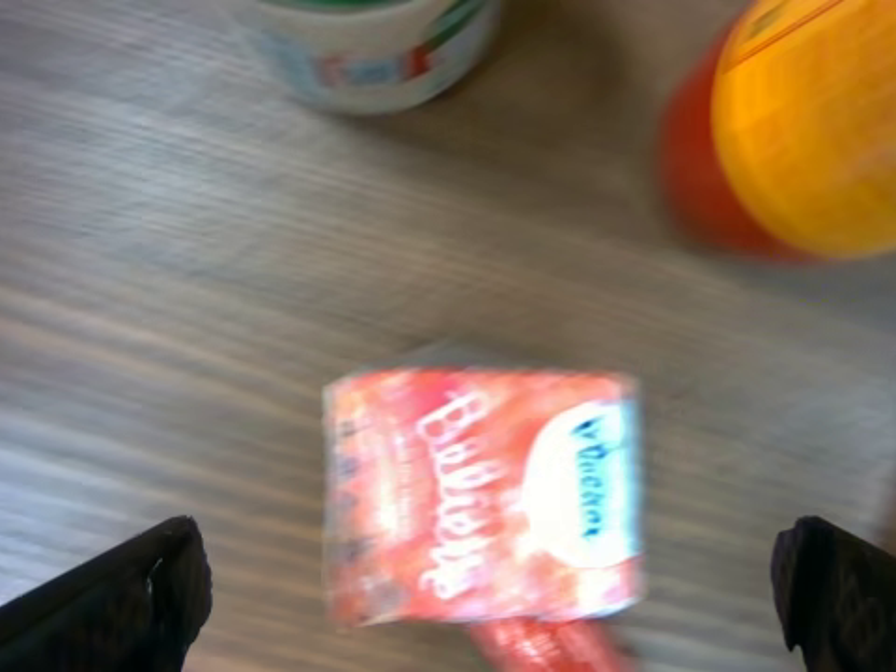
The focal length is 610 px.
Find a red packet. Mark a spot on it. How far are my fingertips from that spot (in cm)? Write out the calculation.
Where the fingertips would meet: pixel (495, 552), depth ≈ 9.5 cm
Red packet: pixel (486, 454), depth ≈ 13.6 cm
Ahead = object depth - fingertip depth = 13.6 - 9.5 = 4.1 cm
Right of the fingertips ≈ -0.3 cm
Down from the fingertips ≈ -0.7 cm
Total distance = √(ahead² + right² + down²) = √(4.1² + (-0.3)² + (-0.7)²) = 4.2 cm
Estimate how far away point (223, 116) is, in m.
0.157
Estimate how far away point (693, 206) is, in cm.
15.0
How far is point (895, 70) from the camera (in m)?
0.088
